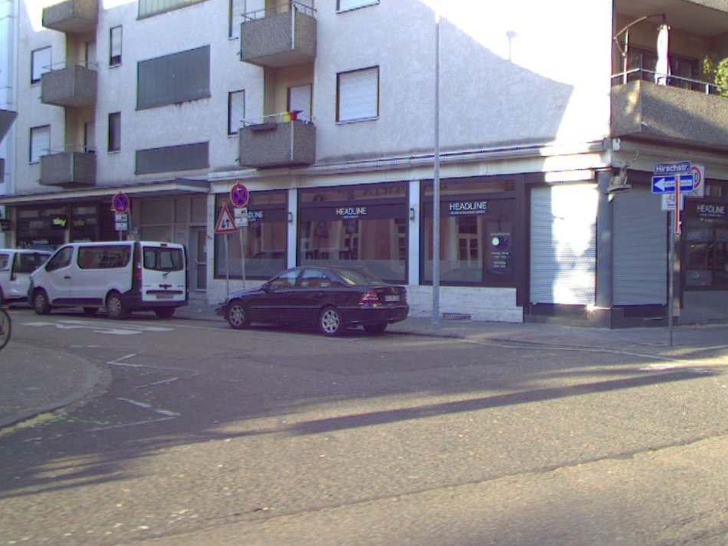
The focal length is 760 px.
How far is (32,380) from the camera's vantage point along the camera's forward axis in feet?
30.6

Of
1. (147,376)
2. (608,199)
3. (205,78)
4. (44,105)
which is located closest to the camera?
(147,376)

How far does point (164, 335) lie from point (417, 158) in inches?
317

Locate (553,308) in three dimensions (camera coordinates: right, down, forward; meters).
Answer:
(4.38, 0.79, 17.48)

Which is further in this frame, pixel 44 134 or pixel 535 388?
pixel 44 134

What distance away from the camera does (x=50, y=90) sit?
27620 millimetres

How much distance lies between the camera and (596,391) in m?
8.91

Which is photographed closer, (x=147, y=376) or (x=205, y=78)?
(x=147, y=376)

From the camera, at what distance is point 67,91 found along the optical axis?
27.0m

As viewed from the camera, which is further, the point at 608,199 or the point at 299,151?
the point at 299,151

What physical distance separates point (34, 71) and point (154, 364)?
2344 centimetres

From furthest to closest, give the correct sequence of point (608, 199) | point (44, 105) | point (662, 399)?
point (44, 105) → point (608, 199) → point (662, 399)

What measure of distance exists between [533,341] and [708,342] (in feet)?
10.2

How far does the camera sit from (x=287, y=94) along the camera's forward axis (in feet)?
74.9

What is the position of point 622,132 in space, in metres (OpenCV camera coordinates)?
(5.71, -2.98, 16.65)

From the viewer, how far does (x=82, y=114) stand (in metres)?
29.0

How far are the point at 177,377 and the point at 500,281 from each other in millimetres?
10109

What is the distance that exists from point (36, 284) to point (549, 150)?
14.4m

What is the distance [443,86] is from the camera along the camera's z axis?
62.6 ft

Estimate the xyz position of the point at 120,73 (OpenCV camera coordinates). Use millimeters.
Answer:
(-8662, -6802, 26739)

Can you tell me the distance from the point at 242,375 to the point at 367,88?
484 inches

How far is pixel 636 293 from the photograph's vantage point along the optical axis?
17557 millimetres

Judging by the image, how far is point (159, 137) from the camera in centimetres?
2552
